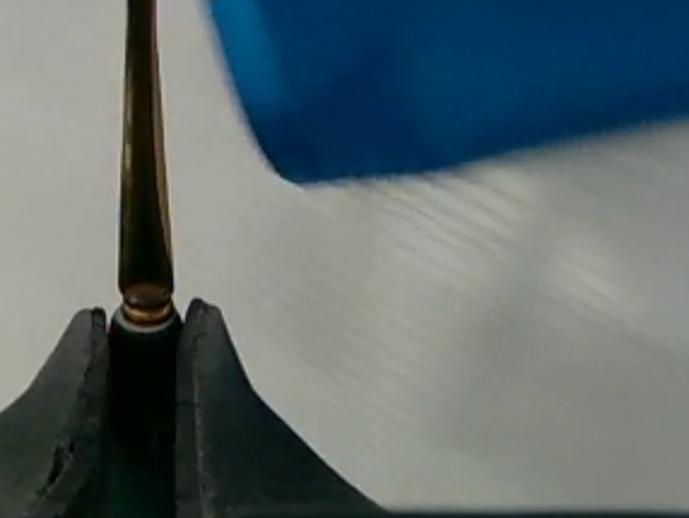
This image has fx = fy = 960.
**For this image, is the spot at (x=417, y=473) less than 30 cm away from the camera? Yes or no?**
yes

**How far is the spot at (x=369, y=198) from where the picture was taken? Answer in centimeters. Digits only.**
23.1

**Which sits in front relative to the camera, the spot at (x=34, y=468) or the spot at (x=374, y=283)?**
spot at (x=34, y=468)

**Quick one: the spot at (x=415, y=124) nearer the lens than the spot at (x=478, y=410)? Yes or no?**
yes

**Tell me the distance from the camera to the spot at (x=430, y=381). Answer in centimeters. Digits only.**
23.4

